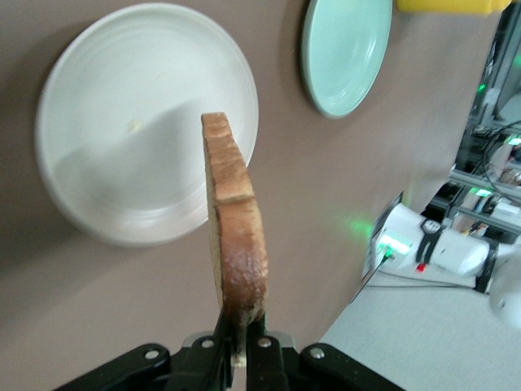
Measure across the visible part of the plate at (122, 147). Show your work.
Physical span ≈ 20.6 cm
Opposite edges: (72, 221), (217, 24)
Span in pixels = √((217 - 72)² + (221 - 24)²) = 245 px
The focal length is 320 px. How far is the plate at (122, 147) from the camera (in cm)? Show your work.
Distance from the camera = focal length × physical span / span in pixels = 320 × 20.6 / 245 = 26.9 cm
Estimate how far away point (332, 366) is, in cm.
10.1
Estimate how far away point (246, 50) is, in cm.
32.6
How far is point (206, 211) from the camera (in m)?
0.341
